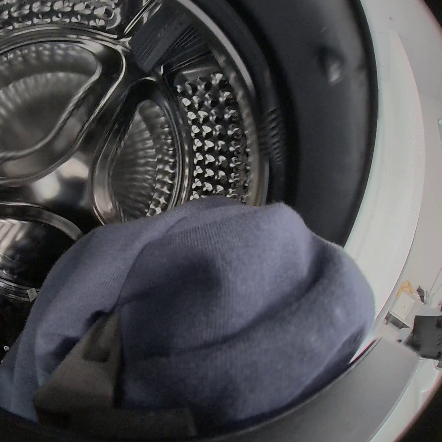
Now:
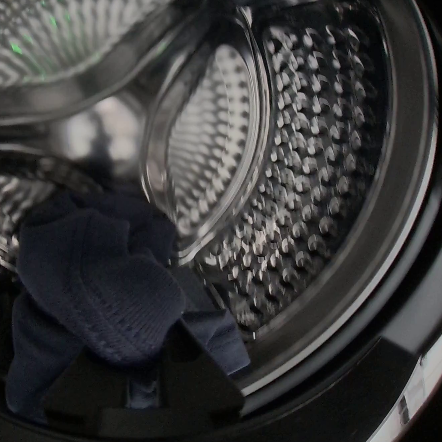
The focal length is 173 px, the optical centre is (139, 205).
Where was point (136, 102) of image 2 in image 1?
[83, 155]
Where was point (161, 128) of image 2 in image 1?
[104, 170]
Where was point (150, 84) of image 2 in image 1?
[92, 140]
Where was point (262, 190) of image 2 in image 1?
[192, 198]
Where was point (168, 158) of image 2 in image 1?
[112, 191]
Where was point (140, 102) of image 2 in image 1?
[86, 155]
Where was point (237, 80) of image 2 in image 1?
[159, 123]
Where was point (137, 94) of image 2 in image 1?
[83, 149]
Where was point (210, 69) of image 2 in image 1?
[135, 121]
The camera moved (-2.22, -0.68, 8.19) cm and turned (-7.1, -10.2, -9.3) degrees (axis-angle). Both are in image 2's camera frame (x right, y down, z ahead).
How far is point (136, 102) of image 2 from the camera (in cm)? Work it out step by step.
Match in image 1: (83, 155)
Lens distortion: too large to triangulate
Depth ≈ 15.4 cm
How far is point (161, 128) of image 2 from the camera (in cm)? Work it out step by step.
Match in image 1: (104, 170)
Lens distortion: too large to triangulate
Depth ≈ 17.6 cm
